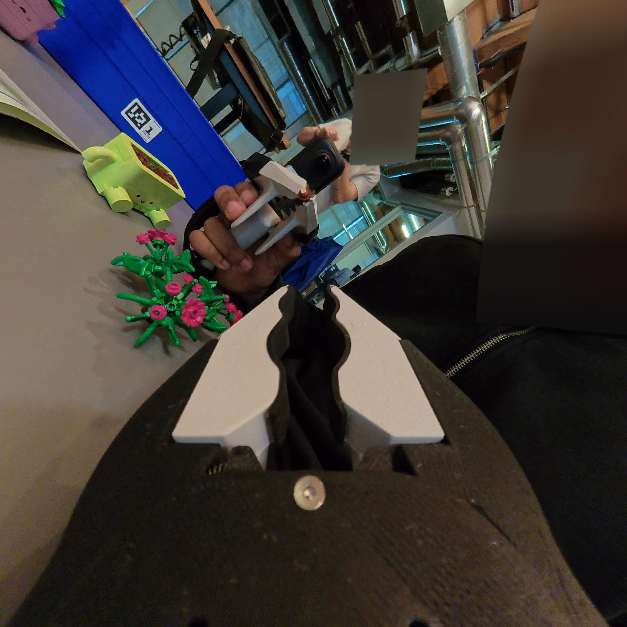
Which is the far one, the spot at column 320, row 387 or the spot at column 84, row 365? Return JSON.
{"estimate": "spot at column 320, row 387"}
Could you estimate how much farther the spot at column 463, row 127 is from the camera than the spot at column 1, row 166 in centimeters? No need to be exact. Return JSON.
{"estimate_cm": 215}
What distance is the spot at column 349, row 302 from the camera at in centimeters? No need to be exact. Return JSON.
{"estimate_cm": 12}
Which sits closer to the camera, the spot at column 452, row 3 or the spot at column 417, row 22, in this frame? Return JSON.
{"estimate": "spot at column 452, row 3"}
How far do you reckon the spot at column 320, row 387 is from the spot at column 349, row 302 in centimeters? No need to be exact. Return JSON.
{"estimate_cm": 20}
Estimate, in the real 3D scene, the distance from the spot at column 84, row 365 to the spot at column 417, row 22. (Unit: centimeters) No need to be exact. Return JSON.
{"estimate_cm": 351}
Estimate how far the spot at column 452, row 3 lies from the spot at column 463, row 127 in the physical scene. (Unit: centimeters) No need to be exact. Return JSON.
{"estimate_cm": 79}
